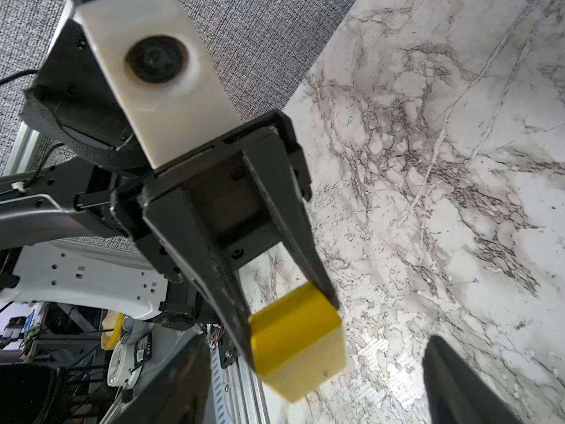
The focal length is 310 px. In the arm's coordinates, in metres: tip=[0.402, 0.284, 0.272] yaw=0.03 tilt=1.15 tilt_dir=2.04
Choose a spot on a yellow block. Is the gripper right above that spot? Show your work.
Yellow block: at (298, 336)
Where the gripper would land: (522, 357)
Offset right in the picture ≈ -0.011 m
Offset up in the picture ≈ 0.004 m
Picture right, in the arm's axes = (cos(yaw), sin(yaw)) = (cos(0.03), sin(0.03)) = (1.000, 0.030)
Picture up, in the arm's axes = (-sin(yaw), cos(yaw)) = (-0.030, 1.000)
Move = offset right × picture right + offset up × picture up = -0.011 × (1.000, 0.030) + 0.004 × (-0.030, 1.000) = (-0.011, 0.004) m
Goal = tip + move = (0.402, 0.284) + (-0.011, 0.004) = (0.391, 0.288) m
Length of the move = √((-0.011)² + 0.004²) = 0.012 m
Lined up (within 0.02 m)? 0.012 < 0.02, so yes
